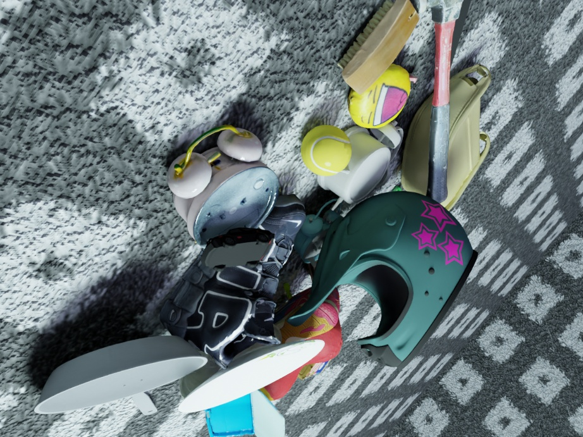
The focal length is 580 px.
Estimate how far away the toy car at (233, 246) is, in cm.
65.6
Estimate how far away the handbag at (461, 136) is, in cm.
98.5
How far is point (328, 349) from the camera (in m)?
1.054
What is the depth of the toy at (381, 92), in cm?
76.7
